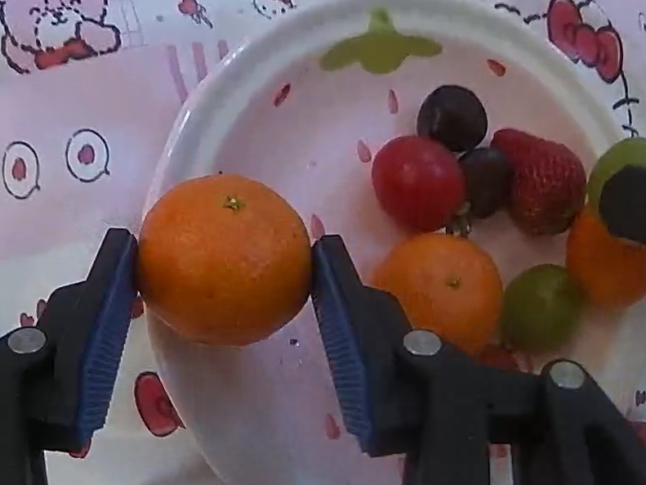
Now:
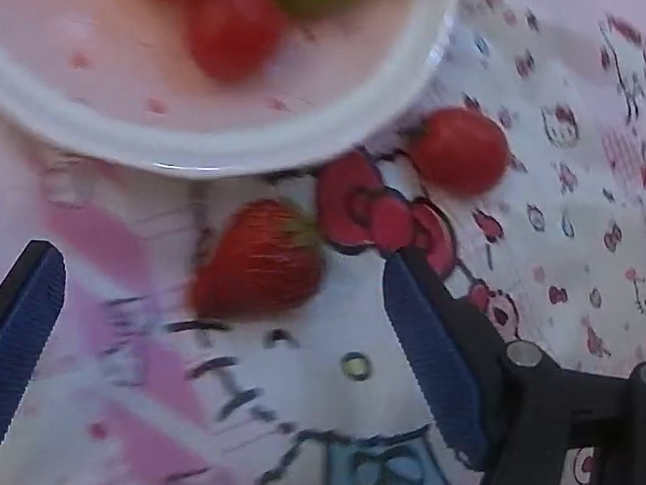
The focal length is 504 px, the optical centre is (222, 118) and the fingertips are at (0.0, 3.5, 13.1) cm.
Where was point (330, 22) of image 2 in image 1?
[549, 350]
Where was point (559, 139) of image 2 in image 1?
out of view
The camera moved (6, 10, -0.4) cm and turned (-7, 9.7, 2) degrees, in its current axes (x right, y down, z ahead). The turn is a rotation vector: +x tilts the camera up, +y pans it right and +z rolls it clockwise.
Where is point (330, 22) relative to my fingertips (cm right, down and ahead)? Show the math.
In image 1: (549, 350)
Lens distortion: too large to triangulate
Depth ≈ 18.0 cm
Right of the camera ≈ 4.0 cm
Down from the camera ≈ -3.5 cm
Offset = (right, down, depth) − fingertips = (4.0, -3.5, 18.0) − (0.0, 3.5, 13.1) = (4.0, -7.0, 4.9) cm
Between the fingers? no
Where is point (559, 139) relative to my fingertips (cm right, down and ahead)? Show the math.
In image 1: out of view, so can't triangulate
Depth ≈ 17.5 cm
Right of the camera ≈ 14.0 cm
Down from the camera ≈ 0.9 cm
Offset = (right, down, depth) − fingertips = (14.0, 0.9, 17.5) − (0.0, 3.5, 13.1) = (14.0, -2.6, 4.4) cm
Between the fingers? no
